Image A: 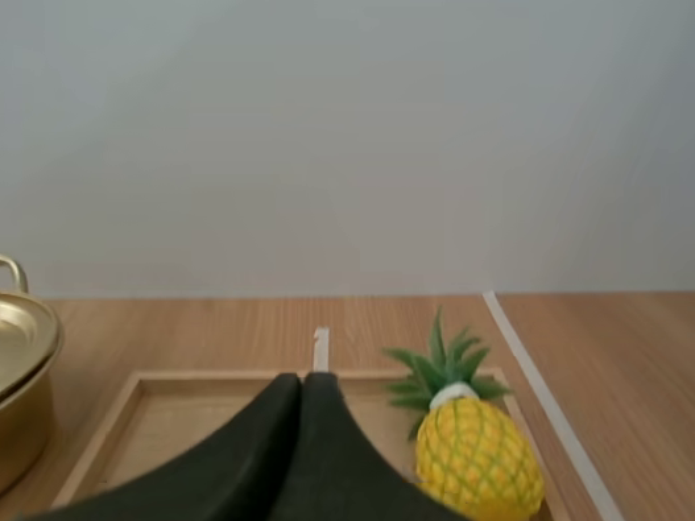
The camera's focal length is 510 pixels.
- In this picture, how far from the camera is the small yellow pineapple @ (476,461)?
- Roughly 23.9 cm.
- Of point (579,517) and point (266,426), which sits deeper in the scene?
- Point (579,517).
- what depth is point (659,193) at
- Roughly 46.9 cm.
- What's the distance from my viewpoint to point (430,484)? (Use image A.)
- Roughly 24.5 cm.
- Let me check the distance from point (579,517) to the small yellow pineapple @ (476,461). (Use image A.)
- Roughly 9.0 cm.
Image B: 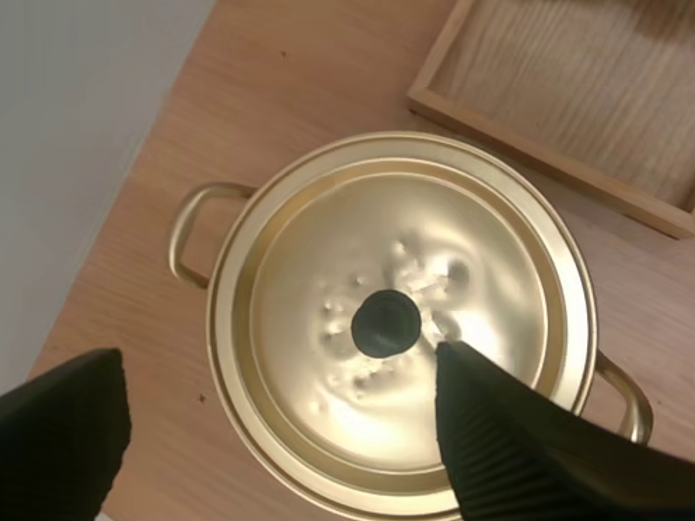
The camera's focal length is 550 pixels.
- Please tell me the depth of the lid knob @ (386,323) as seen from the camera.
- Roughly 21.5 cm.
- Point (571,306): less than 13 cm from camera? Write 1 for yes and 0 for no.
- 0
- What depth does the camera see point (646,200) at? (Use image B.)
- Roughly 26.5 cm.
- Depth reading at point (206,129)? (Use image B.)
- Roughly 34.2 cm.
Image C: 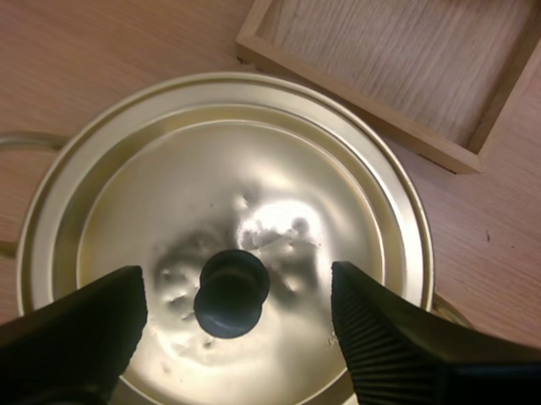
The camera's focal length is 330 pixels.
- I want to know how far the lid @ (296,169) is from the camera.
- Roughly 14.1 cm.
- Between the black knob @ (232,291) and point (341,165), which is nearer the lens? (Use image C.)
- The black knob @ (232,291).
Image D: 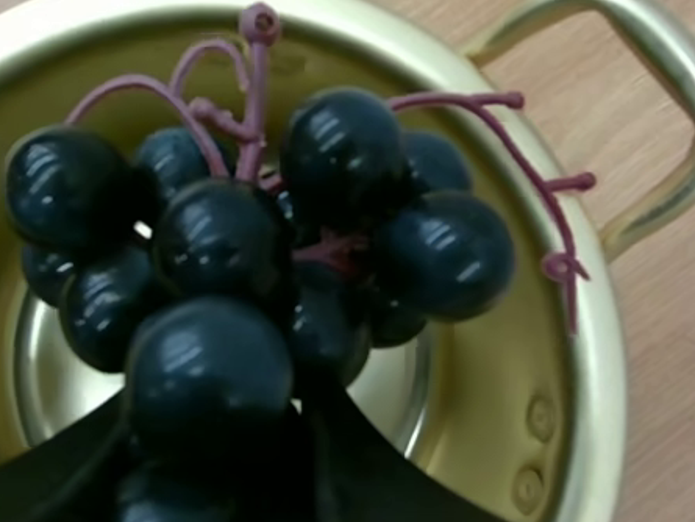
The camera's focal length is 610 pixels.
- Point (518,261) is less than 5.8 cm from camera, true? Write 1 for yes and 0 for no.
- 0
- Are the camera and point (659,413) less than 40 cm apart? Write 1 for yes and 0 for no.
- 1
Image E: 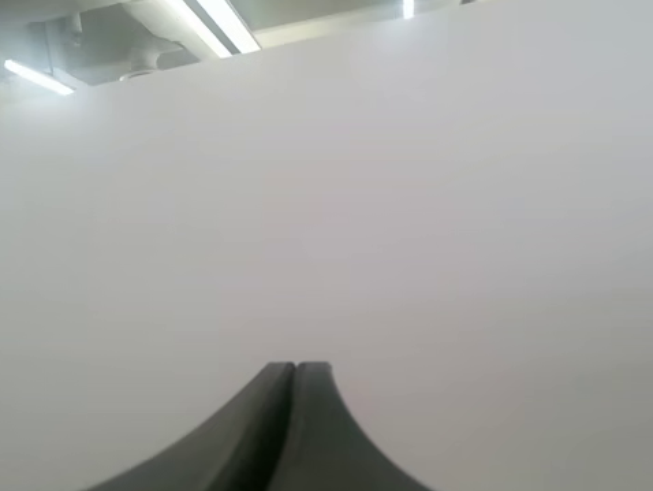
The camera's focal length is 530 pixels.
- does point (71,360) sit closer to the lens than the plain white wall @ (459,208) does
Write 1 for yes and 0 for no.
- 0
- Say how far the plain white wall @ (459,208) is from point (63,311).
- Roughly 39.2 cm.
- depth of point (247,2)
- Roughly 337.7 cm.
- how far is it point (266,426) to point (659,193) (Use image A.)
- Roughly 50.1 cm.
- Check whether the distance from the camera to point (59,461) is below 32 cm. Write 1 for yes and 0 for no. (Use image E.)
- 0
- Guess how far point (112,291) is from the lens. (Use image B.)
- Roughly 35.2 cm.
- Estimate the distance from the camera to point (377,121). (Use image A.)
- Roughly 43.7 cm.
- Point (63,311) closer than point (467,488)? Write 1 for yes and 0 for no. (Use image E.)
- 0
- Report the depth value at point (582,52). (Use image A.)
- Roughly 41.5 cm.
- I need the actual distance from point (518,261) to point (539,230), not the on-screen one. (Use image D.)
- Roughly 0.9 cm.
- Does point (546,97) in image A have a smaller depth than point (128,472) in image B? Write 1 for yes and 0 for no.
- 0
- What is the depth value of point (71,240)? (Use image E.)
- Roughly 53.2 cm.
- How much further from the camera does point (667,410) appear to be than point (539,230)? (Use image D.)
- Roughly 7.1 cm.
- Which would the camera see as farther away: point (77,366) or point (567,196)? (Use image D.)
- Point (77,366).
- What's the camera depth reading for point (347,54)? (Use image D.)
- Roughly 12.8 cm.
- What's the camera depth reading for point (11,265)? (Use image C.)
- Roughly 20.1 cm.
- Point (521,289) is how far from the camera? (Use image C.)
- Roughly 22.5 cm.
